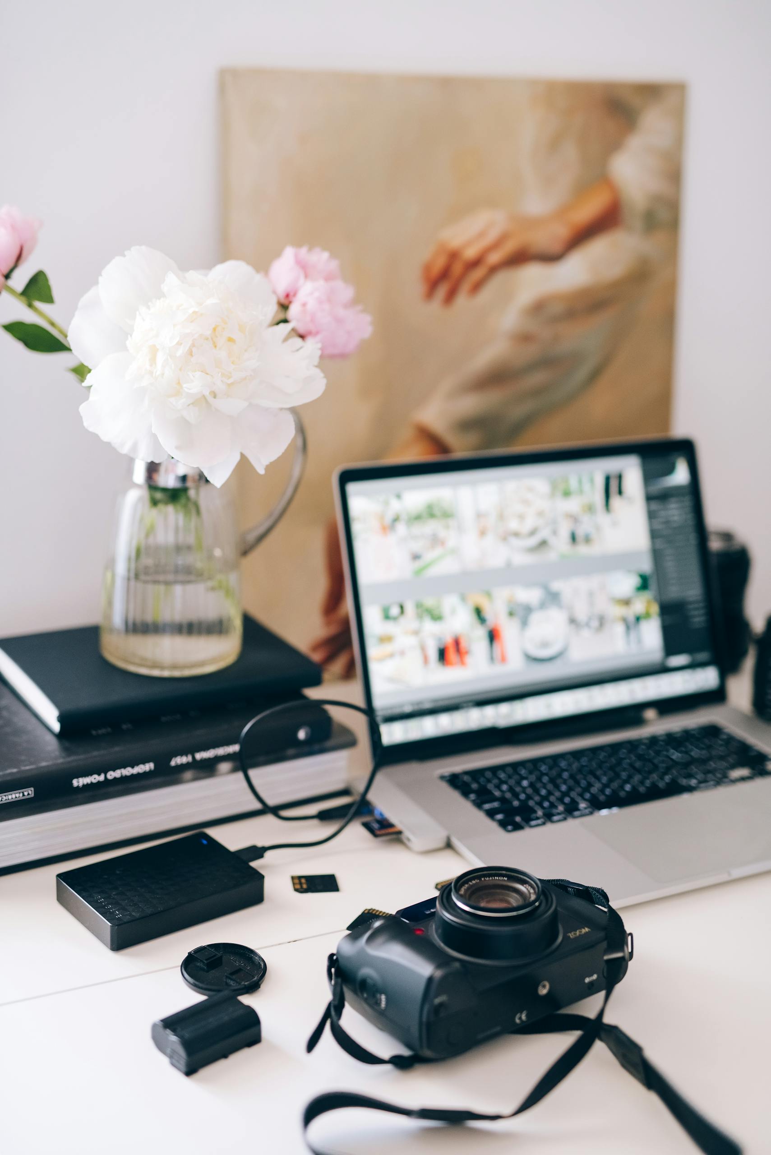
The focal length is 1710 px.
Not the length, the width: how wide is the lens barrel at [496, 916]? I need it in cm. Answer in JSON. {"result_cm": 5.8}
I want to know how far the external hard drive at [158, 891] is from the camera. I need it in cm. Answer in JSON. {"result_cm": 88.7}
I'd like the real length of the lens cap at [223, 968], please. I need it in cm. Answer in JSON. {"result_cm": 4.3}
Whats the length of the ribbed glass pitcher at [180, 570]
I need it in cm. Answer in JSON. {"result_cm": 18.0}
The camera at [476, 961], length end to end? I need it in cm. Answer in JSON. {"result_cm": 13.5}
